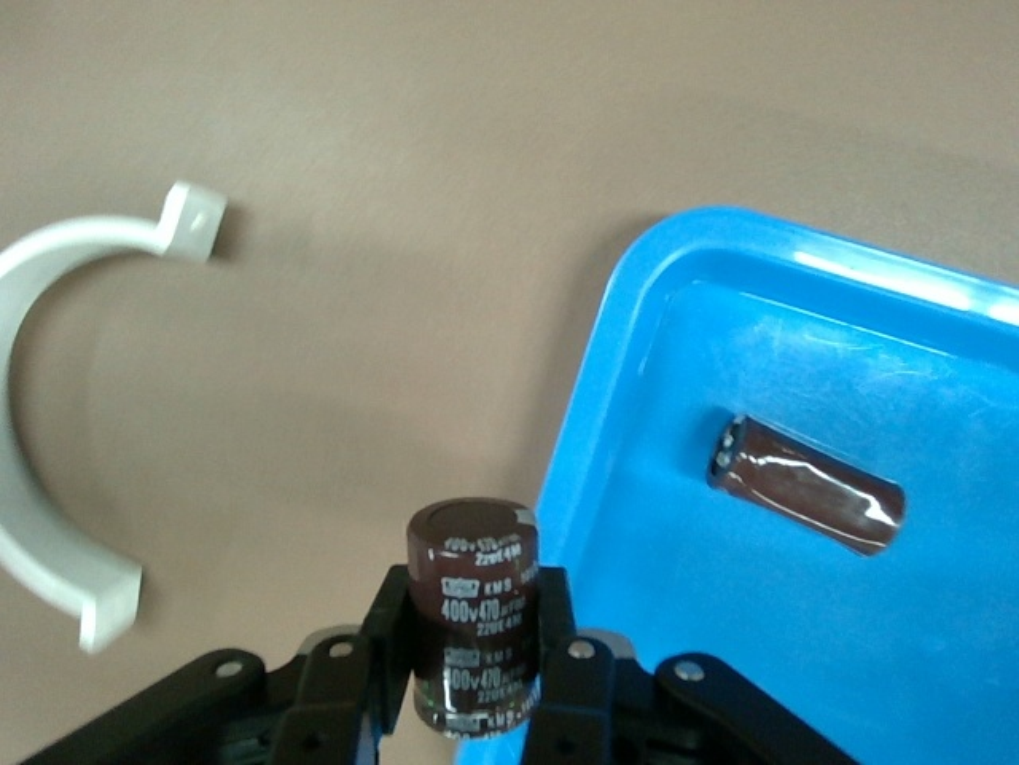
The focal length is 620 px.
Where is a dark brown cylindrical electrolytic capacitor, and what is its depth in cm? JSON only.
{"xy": [475, 615], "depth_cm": 13.0}
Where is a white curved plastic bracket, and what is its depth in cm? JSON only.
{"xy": [13, 507], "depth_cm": 27.0}
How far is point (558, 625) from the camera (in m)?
0.131
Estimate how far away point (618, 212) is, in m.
0.233
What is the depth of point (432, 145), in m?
0.237
